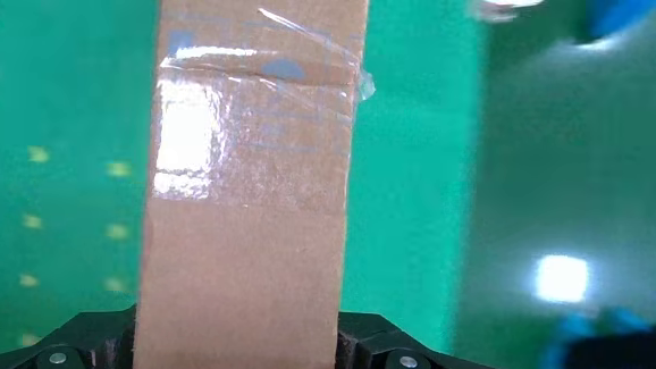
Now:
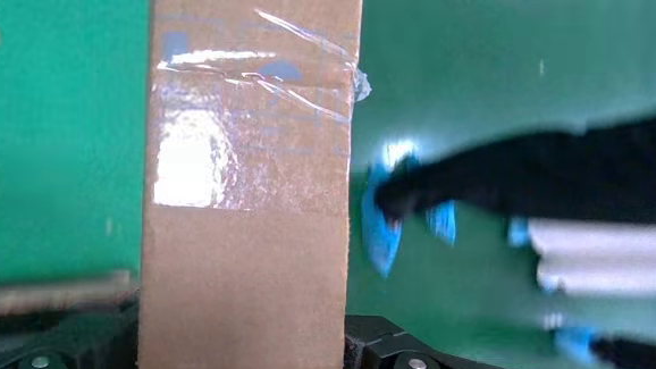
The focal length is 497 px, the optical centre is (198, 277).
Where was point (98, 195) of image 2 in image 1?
hidden
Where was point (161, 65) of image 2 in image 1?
moved
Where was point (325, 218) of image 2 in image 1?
moved
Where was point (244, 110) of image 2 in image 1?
moved
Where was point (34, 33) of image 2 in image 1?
hidden
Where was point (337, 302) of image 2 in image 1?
moved
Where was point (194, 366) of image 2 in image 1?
moved
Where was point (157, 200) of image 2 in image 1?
moved
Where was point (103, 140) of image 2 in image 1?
hidden
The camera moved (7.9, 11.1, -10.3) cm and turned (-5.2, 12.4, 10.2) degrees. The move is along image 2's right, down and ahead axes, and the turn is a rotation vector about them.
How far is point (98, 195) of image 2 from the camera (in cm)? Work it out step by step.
Match in image 1: hidden, so can't triangulate
Depth ≈ 54.9 cm
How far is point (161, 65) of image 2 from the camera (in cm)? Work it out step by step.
Match in image 1: it moved, so can't triangulate
Depth ≈ 11.5 cm
